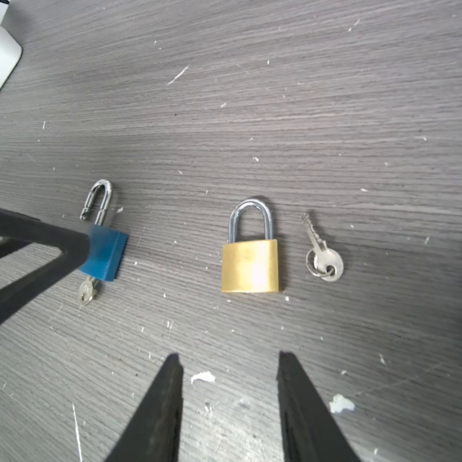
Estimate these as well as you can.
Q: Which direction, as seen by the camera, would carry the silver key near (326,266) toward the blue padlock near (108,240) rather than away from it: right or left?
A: left
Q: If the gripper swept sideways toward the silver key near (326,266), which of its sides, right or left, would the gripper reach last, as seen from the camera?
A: right
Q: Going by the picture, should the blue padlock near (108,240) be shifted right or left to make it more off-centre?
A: left
